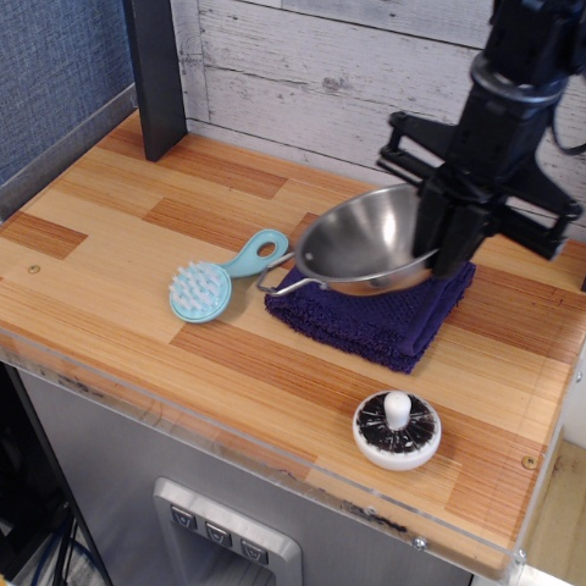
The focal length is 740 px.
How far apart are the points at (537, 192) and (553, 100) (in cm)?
4.4
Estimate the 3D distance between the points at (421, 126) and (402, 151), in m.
0.019
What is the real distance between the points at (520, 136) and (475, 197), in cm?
4.4
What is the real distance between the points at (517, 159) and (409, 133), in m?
0.052
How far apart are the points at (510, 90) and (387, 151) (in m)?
0.082
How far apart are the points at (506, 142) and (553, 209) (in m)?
0.038
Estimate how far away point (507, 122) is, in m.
0.321
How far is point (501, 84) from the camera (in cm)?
30.9
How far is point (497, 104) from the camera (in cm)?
32.0
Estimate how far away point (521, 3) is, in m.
0.294
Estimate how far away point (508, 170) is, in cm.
34.1
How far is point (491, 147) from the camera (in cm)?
33.1
